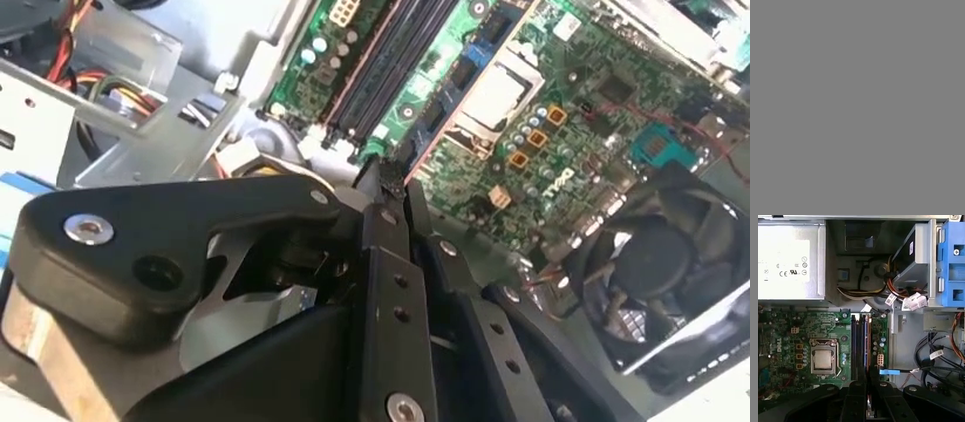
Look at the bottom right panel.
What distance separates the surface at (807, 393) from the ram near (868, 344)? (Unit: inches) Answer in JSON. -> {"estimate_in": 8.3}
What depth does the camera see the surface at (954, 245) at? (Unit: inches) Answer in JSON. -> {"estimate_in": 6.6}
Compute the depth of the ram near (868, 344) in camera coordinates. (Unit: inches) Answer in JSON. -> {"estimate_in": 12.0}
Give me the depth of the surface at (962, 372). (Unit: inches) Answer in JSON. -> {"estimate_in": 12.1}
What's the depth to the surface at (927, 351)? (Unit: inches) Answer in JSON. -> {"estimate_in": 13.5}
